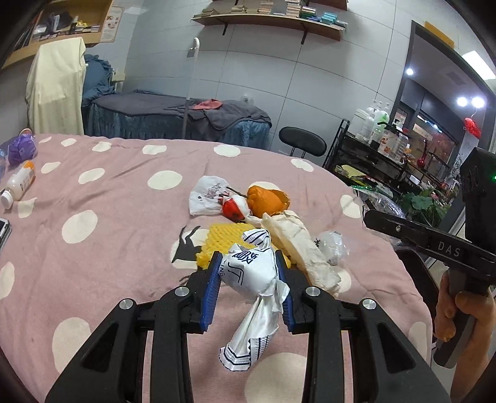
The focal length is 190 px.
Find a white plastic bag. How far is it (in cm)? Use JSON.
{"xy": [210, 189], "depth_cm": 28.7}
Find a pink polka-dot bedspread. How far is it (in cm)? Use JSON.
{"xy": [104, 225], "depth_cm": 21.8}
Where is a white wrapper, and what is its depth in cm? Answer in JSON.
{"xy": [248, 270], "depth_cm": 9.6}
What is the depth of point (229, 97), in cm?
136.5
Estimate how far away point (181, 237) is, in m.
0.231
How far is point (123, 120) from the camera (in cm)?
97.1
